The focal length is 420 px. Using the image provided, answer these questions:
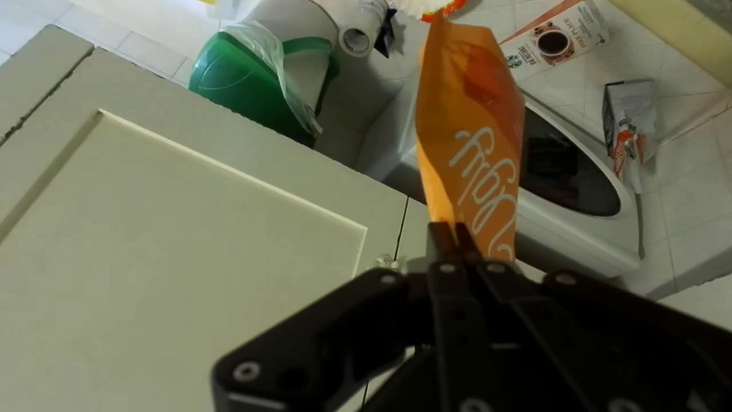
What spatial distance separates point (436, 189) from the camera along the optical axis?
0.168m

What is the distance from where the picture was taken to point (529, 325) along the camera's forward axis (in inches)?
3.69

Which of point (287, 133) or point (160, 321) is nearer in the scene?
point (160, 321)

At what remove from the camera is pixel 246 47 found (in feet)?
1.872

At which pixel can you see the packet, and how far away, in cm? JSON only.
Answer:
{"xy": [472, 122], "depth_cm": 17.3}

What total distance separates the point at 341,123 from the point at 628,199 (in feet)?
1.940

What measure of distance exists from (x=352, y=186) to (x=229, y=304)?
8.03 inches

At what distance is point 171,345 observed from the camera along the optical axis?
1.234 ft

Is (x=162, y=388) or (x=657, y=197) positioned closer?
(x=162, y=388)

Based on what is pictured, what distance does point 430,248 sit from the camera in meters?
0.153

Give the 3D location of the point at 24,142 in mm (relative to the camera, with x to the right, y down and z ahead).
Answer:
(-316, -60, 385)

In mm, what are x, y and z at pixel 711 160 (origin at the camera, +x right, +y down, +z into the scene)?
(599, -82, 735)

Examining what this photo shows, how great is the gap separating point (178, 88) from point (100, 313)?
0.841 ft

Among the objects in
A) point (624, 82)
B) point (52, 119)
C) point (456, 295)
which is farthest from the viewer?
point (624, 82)

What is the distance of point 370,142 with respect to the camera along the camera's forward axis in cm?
84.1

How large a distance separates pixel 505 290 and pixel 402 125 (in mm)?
595

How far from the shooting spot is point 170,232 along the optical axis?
0.415 metres

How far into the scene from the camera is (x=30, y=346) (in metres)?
0.334
